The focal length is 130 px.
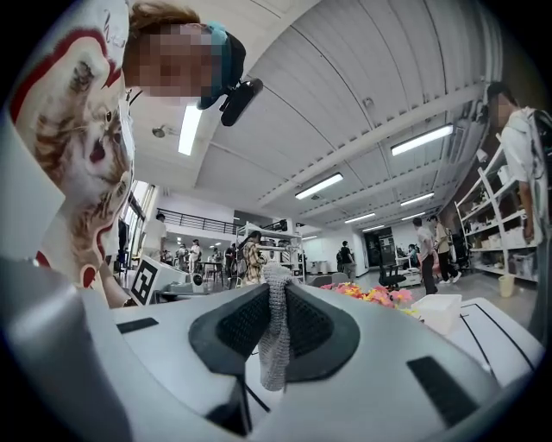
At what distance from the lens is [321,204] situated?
14.497 feet

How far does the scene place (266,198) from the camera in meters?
3.78

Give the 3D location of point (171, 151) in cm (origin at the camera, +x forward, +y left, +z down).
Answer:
(192.9, 206.0, -132.2)

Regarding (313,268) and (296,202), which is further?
(313,268)

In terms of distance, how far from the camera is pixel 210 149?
208.3cm

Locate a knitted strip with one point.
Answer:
[276, 332]

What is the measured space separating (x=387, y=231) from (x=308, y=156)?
5.08m

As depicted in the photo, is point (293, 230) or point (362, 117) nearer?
point (362, 117)

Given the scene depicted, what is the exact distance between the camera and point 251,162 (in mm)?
2517

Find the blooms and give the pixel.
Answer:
(375,296)

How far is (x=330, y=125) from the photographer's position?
1703 millimetres

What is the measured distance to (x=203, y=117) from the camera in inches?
55.69

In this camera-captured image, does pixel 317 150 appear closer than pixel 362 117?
No

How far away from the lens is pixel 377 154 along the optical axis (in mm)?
2172

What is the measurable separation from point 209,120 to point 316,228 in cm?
482.7

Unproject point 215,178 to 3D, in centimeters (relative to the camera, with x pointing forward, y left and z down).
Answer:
(291.7, 152.5, -101.5)

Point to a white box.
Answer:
[448,313]

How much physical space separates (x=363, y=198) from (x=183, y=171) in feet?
17.44

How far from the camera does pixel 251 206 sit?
413.2 centimetres

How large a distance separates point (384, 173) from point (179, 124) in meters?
4.45
